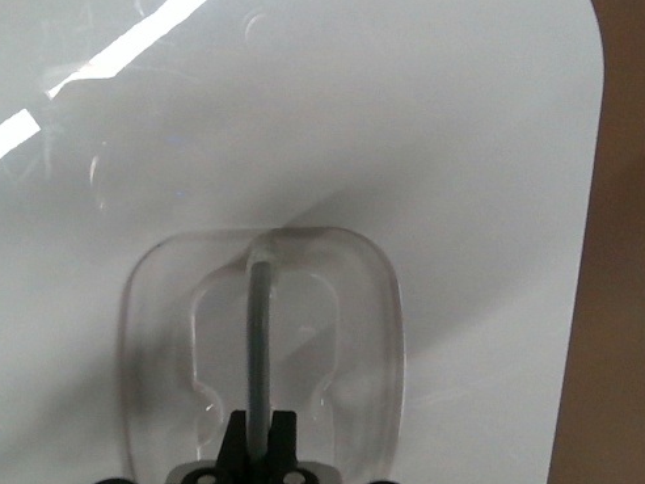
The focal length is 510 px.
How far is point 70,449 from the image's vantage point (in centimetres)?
24.0

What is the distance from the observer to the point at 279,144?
0.803 ft

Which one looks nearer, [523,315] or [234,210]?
[234,210]

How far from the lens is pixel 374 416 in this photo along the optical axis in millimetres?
273

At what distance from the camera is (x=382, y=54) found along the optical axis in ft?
0.794

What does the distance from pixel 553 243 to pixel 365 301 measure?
109mm

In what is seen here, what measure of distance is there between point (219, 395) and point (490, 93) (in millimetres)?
201

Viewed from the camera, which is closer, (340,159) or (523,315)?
(340,159)

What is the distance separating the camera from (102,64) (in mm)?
225

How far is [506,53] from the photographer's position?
25.5 centimetres

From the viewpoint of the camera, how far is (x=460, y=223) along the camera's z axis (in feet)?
0.897

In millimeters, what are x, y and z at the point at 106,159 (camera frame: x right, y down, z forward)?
(-98, -38, 226)

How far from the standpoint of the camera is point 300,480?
0.116m

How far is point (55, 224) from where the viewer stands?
22.5 cm

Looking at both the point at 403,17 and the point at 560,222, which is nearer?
the point at 403,17

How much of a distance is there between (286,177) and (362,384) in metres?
0.115

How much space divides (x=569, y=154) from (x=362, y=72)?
0.397 ft

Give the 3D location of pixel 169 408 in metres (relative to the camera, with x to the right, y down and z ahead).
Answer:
(-0.076, 0.083, 0.246)

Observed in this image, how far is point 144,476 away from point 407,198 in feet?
0.641

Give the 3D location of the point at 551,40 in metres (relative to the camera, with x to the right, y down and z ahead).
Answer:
(0.114, -0.101, 0.260)

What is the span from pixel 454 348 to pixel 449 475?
0.078 m
